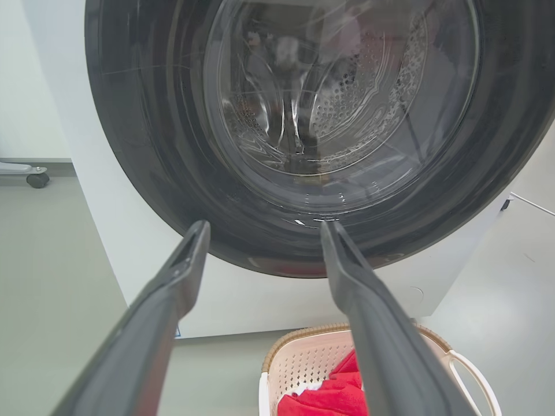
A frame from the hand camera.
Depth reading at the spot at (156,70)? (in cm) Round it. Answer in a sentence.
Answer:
The spot at (156,70) sits 27 cm from the camera.
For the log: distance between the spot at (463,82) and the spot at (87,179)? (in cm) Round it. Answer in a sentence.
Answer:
Between the spot at (463,82) and the spot at (87,179), the distance is 47 cm.
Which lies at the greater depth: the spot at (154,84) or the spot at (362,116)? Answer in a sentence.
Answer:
Ranking the spot at (154,84) and the spot at (362,116) by depth, the farther comes out as the spot at (362,116).
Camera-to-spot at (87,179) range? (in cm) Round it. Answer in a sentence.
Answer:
The z-distance from the camera to the spot at (87,179) is 34 cm.
